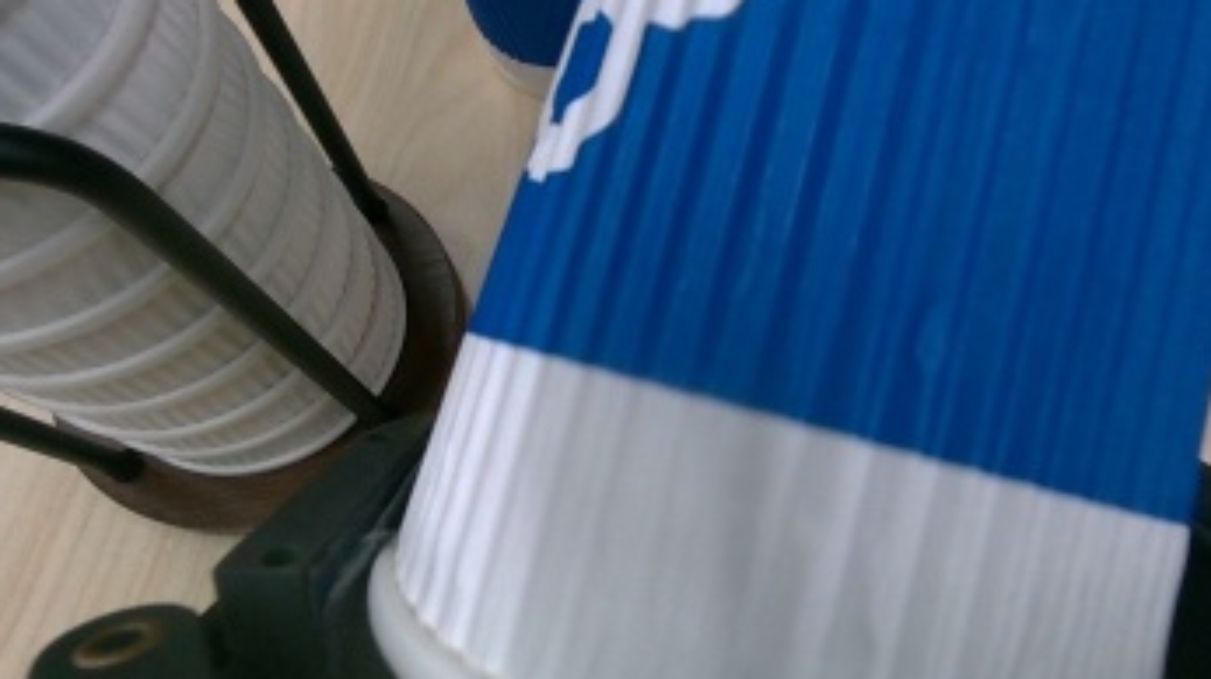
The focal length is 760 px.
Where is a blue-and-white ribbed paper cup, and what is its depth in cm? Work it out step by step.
Location: (775, 586)
Opposite edges: (475, 321), (1200, 441)
Size in the image = √((1200 - 475)² + (441 - 321)²) = 735 px
Physical size ≈ 5.7 cm
Depth = focal length × physical size / size in the image = 760 × 5.7 / 735 = 5.9 cm
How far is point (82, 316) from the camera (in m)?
0.117
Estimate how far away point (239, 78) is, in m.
0.128
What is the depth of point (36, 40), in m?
0.090
